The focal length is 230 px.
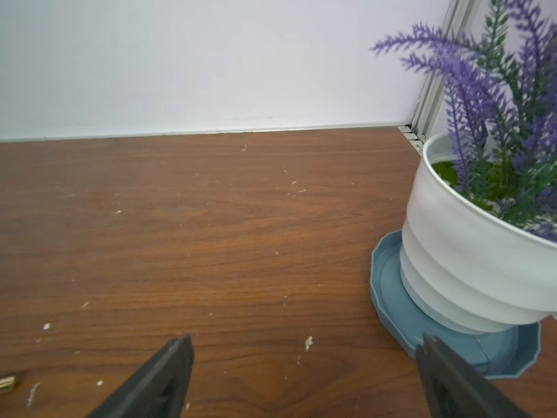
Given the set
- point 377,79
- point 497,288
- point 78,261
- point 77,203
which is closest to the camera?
point 497,288

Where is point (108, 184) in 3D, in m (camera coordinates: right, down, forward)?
(-0.280, -0.038, 0.410)

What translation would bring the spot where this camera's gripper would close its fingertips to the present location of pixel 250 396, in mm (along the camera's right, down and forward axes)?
(-28, 79, 81)

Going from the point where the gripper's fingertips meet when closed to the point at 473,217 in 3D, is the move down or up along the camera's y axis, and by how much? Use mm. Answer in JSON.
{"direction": "up", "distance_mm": 46}

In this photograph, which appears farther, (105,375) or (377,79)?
(377,79)

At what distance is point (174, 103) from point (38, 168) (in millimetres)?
259

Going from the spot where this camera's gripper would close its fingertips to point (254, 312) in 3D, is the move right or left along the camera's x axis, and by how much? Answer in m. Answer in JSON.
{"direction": "left", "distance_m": 0.029}

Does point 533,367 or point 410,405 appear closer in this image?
point 410,405

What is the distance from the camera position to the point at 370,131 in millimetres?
497

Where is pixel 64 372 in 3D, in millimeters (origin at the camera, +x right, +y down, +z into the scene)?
(-170, 122, 200)

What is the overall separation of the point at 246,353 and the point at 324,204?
0.203m

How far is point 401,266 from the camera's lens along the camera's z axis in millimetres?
231

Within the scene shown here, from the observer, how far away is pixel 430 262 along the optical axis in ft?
0.576

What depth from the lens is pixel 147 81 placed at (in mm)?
435

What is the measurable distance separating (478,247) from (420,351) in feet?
0.287

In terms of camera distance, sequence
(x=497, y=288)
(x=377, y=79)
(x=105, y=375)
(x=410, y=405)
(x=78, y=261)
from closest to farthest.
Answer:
(x=497, y=288)
(x=410, y=405)
(x=105, y=375)
(x=78, y=261)
(x=377, y=79)

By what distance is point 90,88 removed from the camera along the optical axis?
1.455ft

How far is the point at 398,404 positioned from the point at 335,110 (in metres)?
0.454

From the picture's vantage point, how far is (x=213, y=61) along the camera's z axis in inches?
16.57

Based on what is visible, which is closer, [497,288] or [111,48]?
[497,288]

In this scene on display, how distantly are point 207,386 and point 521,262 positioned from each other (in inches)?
8.72

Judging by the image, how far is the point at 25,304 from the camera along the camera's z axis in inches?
10.09

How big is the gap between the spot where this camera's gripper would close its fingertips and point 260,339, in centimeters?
12.2

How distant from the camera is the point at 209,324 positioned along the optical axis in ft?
0.709

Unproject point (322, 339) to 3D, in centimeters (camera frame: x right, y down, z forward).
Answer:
(3.9, 10.6, 20.2)

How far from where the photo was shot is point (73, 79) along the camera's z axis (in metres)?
0.438

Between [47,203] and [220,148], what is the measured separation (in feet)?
0.904
